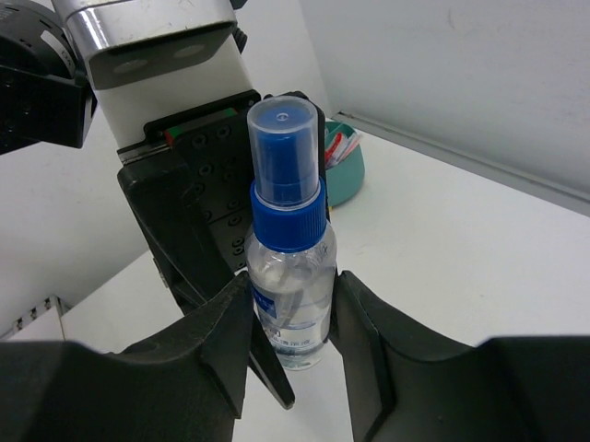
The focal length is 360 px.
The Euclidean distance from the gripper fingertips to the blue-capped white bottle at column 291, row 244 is 45 mm.
